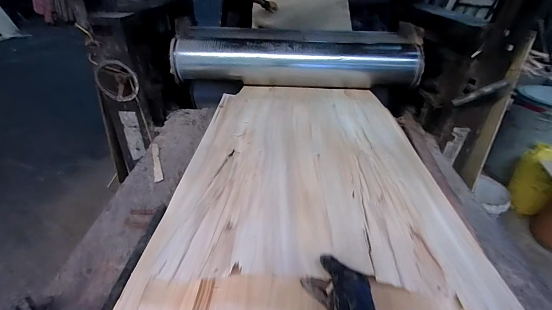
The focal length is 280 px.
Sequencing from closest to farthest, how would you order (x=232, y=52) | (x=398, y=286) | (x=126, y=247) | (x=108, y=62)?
(x=398, y=286) < (x=126, y=247) < (x=108, y=62) < (x=232, y=52)

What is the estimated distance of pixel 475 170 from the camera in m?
1.26

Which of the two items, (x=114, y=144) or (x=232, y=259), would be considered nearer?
(x=232, y=259)

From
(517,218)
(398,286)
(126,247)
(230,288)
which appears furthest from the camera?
(517,218)

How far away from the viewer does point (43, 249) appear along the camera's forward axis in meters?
1.63

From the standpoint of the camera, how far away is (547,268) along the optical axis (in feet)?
4.67

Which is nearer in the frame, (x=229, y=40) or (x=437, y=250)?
(x=437, y=250)

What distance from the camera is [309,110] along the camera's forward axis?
103.8 centimetres

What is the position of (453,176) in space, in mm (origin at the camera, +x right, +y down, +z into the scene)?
(627, 76, 988)

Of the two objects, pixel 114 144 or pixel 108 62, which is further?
pixel 114 144

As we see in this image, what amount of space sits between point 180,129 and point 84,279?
2.223 feet

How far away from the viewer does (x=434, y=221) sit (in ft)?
1.98

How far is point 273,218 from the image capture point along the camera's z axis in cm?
55.9

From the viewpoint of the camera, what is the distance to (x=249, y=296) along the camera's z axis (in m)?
0.48

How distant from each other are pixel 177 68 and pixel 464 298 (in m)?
1.24

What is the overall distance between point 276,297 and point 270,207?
173 millimetres

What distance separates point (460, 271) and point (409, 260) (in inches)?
4.49

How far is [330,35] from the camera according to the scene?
1.29 m

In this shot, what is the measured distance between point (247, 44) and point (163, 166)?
0.63m

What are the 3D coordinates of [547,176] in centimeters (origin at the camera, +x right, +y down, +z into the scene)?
(153.5, 12.3, 158.5)

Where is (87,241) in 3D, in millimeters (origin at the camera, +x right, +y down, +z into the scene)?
(-498, 228, 740)

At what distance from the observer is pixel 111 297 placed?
1.974ft

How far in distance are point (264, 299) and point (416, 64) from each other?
114.4 centimetres
